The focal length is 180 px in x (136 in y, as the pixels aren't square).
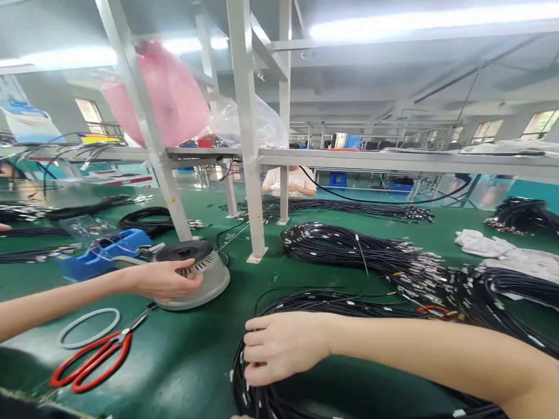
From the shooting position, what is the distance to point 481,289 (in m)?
0.36

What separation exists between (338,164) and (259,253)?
42.9 centimetres

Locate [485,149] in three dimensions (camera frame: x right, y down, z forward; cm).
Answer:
(48.1, -18.5, 37.7)

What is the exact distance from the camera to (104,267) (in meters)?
0.58

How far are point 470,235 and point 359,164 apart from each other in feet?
2.14

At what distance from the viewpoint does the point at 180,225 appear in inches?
25.90

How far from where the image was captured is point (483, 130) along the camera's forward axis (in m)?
6.49

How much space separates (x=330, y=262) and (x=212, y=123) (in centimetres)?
74.3

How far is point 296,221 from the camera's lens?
866 mm

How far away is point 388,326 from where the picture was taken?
203mm

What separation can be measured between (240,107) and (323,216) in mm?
686

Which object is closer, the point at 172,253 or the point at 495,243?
the point at 172,253

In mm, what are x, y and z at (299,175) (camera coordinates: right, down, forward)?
(176, -377, 1503)

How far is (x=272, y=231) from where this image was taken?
2.537 ft

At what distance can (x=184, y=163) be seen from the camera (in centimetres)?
62.5

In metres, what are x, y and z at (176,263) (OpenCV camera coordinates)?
(-0.191, 0.135, 0.367)

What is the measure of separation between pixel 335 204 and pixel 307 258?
63.7cm

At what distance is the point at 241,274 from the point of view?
0.53m

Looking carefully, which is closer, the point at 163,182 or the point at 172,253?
the point at 172,253

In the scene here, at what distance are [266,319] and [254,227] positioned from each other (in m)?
0.33
